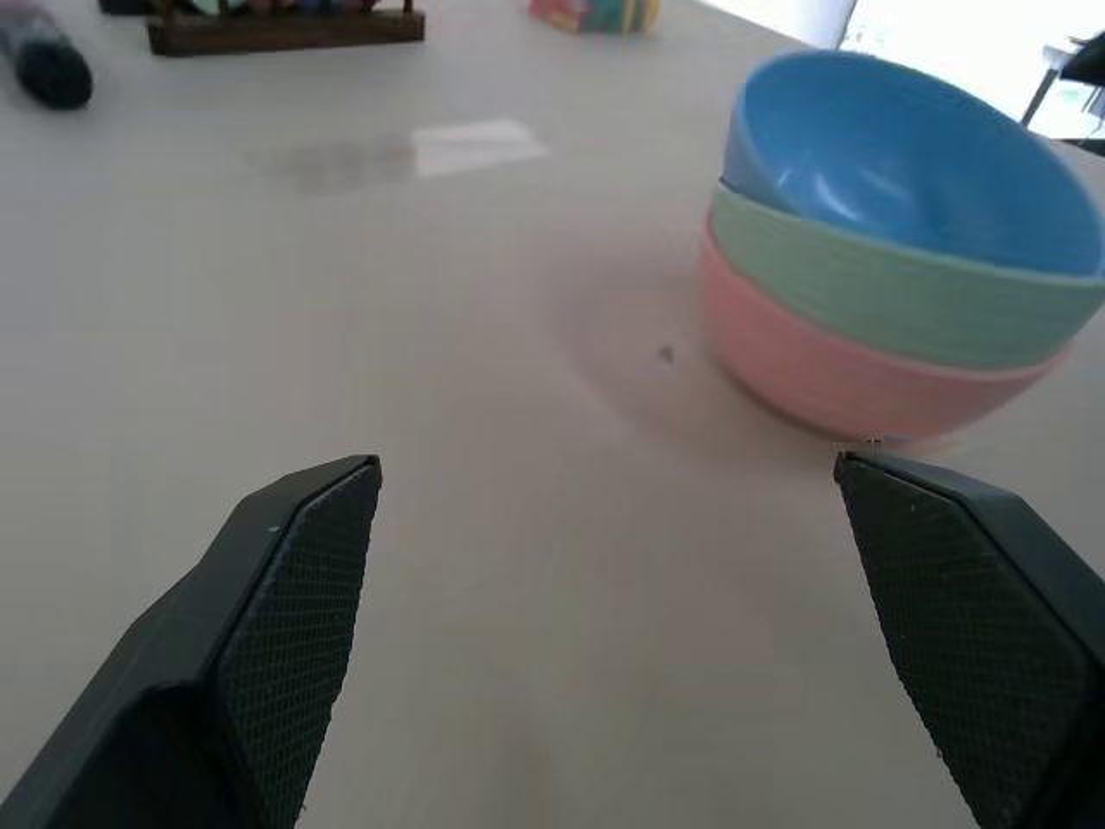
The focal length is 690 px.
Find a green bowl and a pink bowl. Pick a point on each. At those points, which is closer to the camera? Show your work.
Green bowl: at (900, 301), depth ≈ 19.9 cm
Pink bowl: at (857, 392), depth ≈ 22.3 cm
Compare the depths: 19.9 < 22.3
Closer: green bowl
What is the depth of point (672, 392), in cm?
27.0
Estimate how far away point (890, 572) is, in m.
0.088
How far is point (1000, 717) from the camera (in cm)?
6.7
